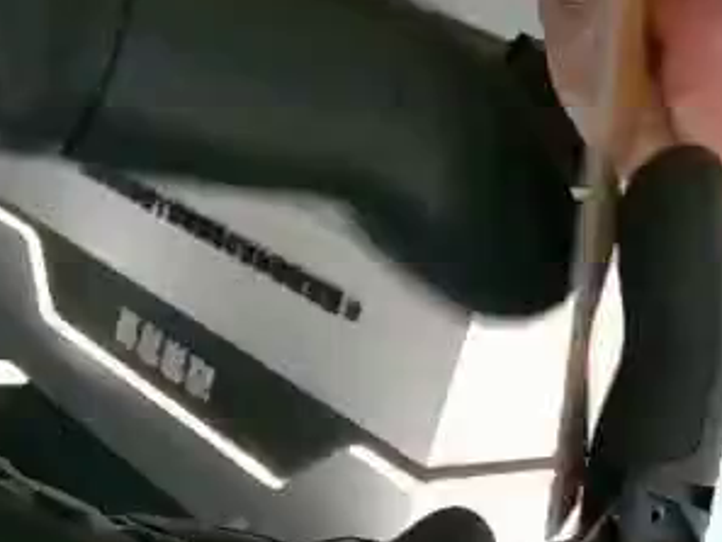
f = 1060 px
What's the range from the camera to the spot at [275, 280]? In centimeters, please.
362.6 centimeters

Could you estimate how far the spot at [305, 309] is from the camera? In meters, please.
3.513 meters

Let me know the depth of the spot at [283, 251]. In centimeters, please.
360.9 centimeters

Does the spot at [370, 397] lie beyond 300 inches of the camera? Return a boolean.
False

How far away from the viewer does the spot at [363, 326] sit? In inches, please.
130.6 inches

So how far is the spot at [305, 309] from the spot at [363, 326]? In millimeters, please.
271 millimeters

